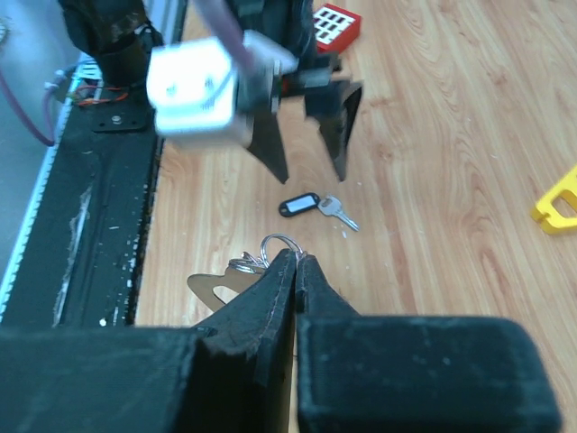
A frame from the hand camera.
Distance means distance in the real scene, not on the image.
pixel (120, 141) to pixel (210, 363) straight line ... 20.1 inches
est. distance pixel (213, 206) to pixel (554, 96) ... 19.2 inches
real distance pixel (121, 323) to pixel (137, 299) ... 1.1 inches
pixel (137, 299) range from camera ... 15.6 inches
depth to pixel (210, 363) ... 1.7 inches
